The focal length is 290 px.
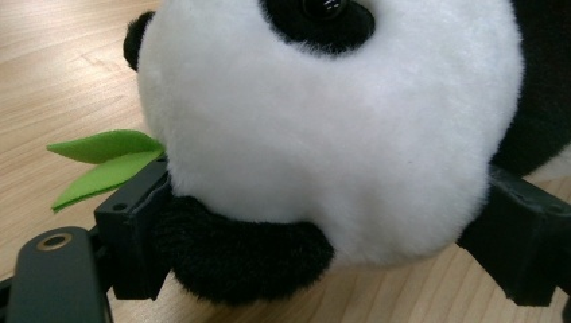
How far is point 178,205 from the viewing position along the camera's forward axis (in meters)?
0.07

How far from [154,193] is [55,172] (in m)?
0.10

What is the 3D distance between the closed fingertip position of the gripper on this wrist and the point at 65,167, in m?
0.12

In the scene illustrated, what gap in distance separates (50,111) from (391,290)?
19.4 centimetres

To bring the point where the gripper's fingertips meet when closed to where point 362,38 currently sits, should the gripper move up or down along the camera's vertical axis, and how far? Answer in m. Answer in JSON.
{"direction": "up", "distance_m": 0.026}

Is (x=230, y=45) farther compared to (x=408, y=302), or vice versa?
(x=408, y=302)

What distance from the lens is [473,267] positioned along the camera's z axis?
0.14m

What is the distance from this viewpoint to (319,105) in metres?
0.06

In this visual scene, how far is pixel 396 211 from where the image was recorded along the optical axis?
6.0cm

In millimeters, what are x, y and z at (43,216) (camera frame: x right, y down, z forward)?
(-102, 23, 122)

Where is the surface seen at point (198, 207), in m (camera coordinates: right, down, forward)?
(-0.021, 0.011, 0.069)

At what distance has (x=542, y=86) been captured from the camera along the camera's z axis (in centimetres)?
6.4

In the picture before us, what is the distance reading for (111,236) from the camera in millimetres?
63

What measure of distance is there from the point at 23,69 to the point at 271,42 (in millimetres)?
194

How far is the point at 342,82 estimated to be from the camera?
0.181ft

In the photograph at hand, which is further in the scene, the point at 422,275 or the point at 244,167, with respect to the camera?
the point at 422,275

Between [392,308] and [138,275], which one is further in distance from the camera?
[392,308]

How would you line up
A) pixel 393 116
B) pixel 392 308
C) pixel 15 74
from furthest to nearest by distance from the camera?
pixel 15 74 → pixel 392 308 → pixel 393 116

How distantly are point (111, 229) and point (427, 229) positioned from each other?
0.07 m

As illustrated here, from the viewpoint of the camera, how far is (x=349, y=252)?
6.7cm

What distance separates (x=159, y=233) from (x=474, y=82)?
7.4 cm

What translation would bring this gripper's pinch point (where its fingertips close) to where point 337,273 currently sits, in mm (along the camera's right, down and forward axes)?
(13, 47, 15)

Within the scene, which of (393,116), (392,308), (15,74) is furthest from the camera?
(15,74)

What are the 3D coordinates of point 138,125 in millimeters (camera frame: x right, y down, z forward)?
(-81, -20, 160)

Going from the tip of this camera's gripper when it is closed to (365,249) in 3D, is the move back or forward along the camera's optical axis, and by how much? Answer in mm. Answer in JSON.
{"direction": "back", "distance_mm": 45}

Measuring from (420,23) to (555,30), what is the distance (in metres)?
0.03

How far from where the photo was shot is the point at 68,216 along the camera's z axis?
0.12 metres
